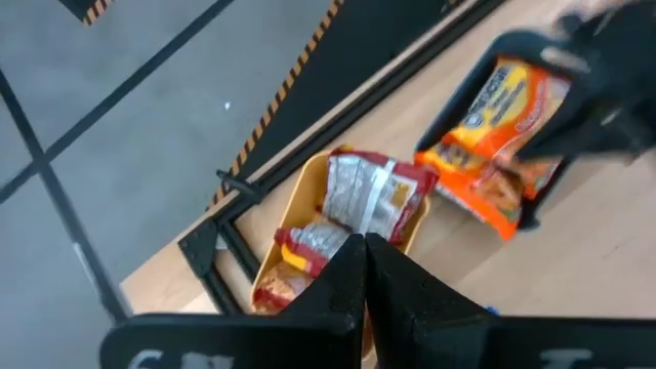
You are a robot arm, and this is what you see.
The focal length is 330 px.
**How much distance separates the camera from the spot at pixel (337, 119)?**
About 0.458 meters

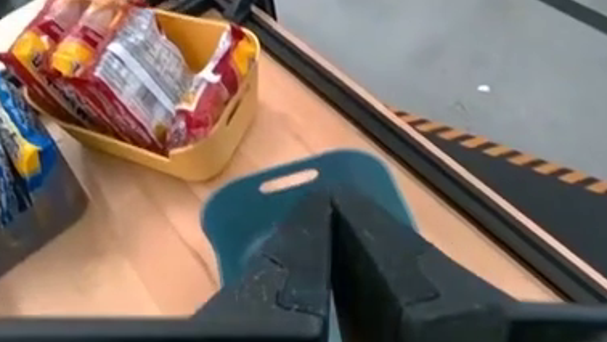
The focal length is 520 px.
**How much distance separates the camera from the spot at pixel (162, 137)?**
About 0.476 meters

